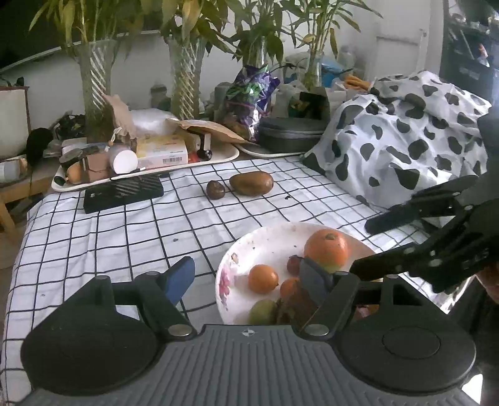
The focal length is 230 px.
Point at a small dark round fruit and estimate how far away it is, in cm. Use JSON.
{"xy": [215, 190], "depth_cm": 37.6}
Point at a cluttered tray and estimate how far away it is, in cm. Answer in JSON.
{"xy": [218, 157], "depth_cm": 51.1}
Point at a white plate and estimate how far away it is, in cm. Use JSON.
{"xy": [268, 237], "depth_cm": 28.0}
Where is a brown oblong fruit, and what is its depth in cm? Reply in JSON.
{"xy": [251, 183], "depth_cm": 38.5}
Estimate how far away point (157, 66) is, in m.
0.852
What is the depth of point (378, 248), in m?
0.307
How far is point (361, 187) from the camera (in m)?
0.434
